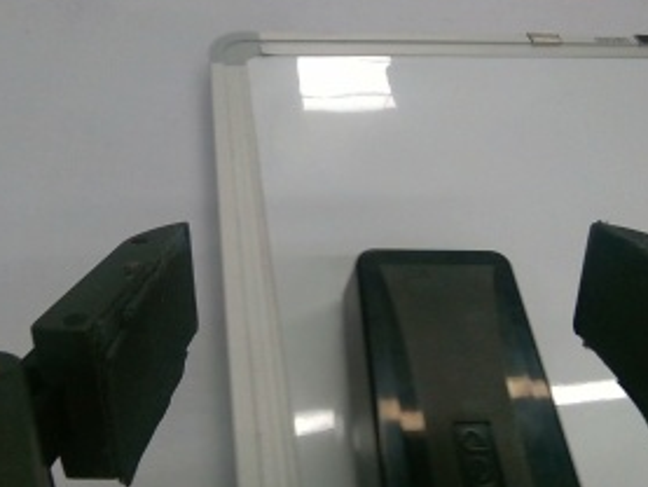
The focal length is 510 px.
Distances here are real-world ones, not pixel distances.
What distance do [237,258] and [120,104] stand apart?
0.10 meters

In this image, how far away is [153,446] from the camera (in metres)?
0.15

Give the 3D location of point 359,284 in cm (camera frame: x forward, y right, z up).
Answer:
(14.6, 1.0, -1.2)

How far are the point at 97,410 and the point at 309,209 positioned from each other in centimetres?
13.4

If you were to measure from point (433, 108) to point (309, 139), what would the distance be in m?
0.06

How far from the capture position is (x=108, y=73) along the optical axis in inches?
9.36

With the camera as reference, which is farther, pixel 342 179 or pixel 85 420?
pixel 342 179

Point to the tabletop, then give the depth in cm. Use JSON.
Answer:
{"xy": [12, 141], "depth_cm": 20.9}

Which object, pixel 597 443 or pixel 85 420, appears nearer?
pixel 85 420

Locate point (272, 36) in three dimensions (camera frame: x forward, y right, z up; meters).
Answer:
(0.249, -0.025, 0.102)

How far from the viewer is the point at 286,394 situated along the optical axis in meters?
0.15

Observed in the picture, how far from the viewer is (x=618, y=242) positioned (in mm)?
88

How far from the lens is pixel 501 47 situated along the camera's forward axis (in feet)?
0.88

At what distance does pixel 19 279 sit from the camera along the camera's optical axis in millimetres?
175

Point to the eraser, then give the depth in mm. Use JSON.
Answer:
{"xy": [457, 385], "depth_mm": 129}

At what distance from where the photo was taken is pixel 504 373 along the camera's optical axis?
0.434 ft

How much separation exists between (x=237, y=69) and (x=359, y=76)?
5.7cm

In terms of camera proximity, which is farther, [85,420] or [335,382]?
[335,382]

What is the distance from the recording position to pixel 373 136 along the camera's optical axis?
0.22m
